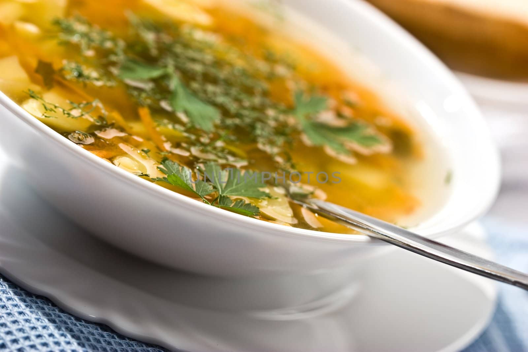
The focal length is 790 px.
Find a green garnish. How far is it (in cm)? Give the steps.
Pixel: (215, 186)
Edge pixels: (159, 169), (269, 196)
Apparent size = sqrt((269 - 159)^2 + (196 - 169)^2) = 113 px
Real size: about 3.9 cm
Distance from the camera = focal length * real size / apparent size = 790 * 3.9 / 113 = 27.3 cm
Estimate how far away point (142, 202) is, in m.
0.248
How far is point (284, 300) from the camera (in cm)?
29.9
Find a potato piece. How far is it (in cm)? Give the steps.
Pixel: (57, 115)
Edge pixels: (27, 100), (88, 126)
Apparent size = sqrt((88 - 27)^2 + (126 - 100)^2) = 66 px
Real size: about 2.4 cm
Distance from the camera = focal length * real size / apparent size = 790 * 2.4 / 66 = 28.7 cm
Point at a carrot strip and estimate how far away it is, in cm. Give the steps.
Pixel: (151, 127)
Edge pixels: (140, 107), (164, 151)
Apparent size = sqrt((164 - 140)^2 + (151 - 107)^2) = 50 px
Real size: about 1.9 cm
Distance from the camera = focal length * real size / apparent size = 790 * 1.9 / 50 = 30.0 cm
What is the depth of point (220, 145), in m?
0.318
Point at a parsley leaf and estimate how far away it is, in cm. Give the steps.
Pixel: (330, 131)
Edge pixels: (294, 108), (373, 146)
Apparent size = sqrt((373 - 294)^2 + (146 - 108)^2) = 88 px
Real size: about 4.1 cm
Distance from the camera = focal length * real size / apparent size = 790 * 4.1 / 88 = 36.8 cm
